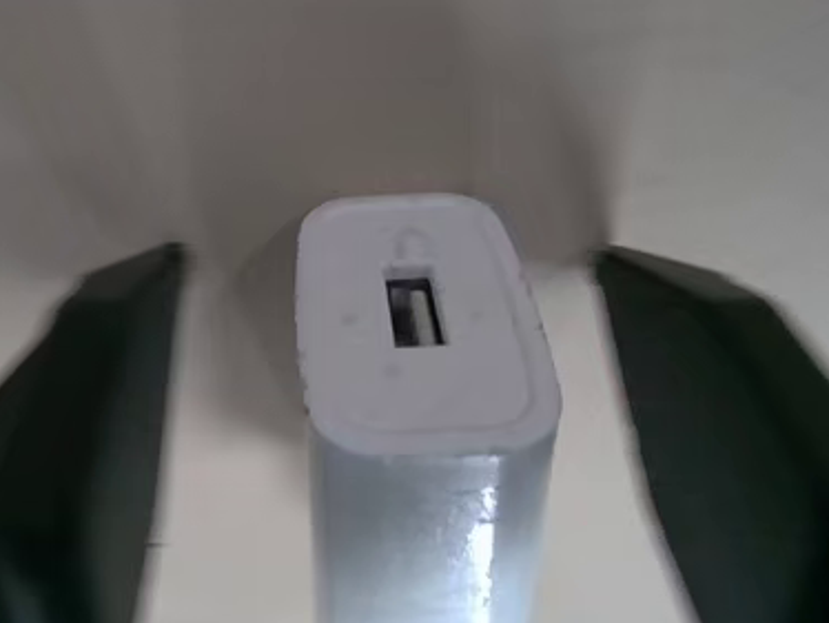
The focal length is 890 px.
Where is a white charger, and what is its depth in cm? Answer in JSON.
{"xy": [422, 429], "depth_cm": 8.1}
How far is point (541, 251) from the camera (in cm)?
10.6
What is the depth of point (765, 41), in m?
0.090
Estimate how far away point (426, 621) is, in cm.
9.2
